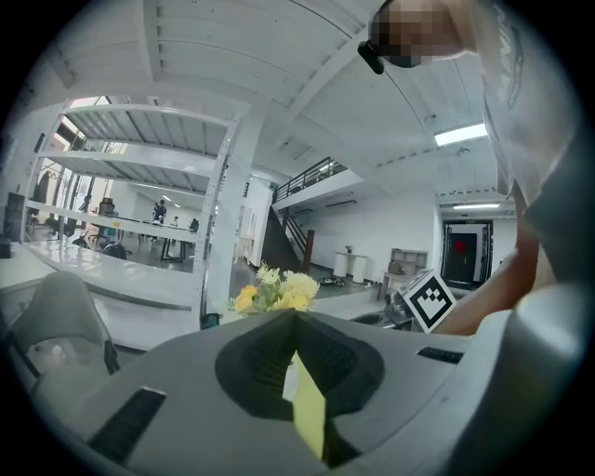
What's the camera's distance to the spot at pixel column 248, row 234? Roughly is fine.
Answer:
4.3 m
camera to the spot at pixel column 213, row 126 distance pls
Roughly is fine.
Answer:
0.8 m
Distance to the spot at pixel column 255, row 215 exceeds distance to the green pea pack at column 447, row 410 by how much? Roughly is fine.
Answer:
green pea pack not found
